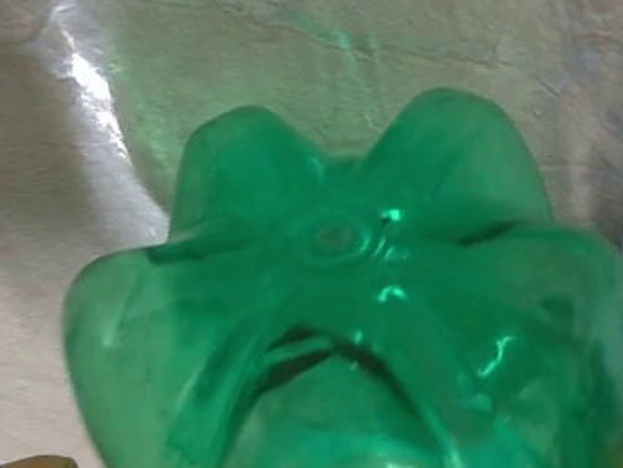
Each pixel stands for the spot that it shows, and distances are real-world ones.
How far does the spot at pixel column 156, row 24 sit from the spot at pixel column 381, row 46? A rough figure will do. approx 3 cm
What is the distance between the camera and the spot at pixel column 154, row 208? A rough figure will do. 11 cm, roughly.
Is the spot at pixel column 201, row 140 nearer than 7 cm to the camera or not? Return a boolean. False
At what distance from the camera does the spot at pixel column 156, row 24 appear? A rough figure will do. 9 cm from the camera.
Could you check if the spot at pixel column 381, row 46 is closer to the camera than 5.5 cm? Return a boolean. False
